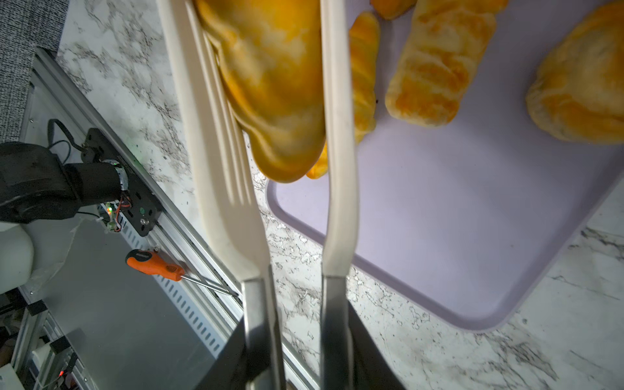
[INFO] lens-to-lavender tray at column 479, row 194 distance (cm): 20
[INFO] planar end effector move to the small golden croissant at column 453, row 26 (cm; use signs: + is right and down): (12, -11)
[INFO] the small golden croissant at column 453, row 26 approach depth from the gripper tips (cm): 13
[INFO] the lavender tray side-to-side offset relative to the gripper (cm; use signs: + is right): 17
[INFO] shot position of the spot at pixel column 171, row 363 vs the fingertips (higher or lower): lower
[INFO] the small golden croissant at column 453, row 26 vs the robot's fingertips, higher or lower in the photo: higher
